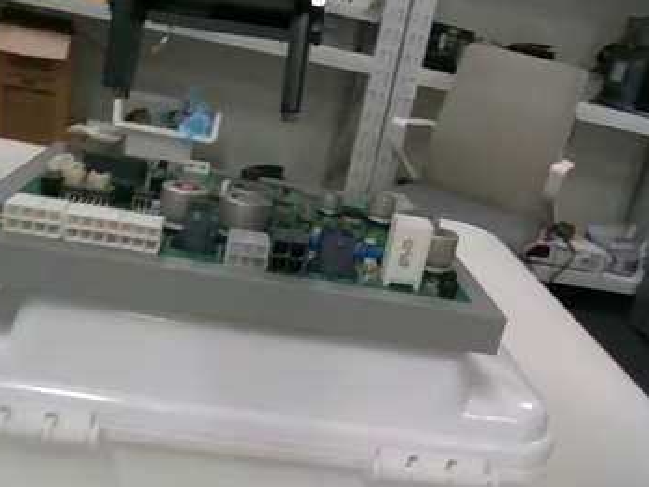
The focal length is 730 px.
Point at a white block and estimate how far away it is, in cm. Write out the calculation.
Location: (410, 242)
Opposite edges: (399, 283), (414, 216)
Size in pixels = √((414 - 399)² + (283 - 216)²) = 69 px
Physical size ≈ 2.5 cm
Distance = focal length × physical size / size in pixels = 730 × 2.5 / 69 = 26.4 cm
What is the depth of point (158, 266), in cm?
24.0
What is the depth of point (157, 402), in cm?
25.6
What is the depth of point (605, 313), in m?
3.22
